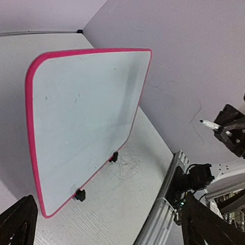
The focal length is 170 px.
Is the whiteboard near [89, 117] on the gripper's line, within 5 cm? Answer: yes
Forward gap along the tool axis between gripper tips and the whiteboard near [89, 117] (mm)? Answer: 174 mm
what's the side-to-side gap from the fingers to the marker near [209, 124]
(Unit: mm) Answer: right by 141 mm
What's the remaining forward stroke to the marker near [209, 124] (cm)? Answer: 13.6 cm
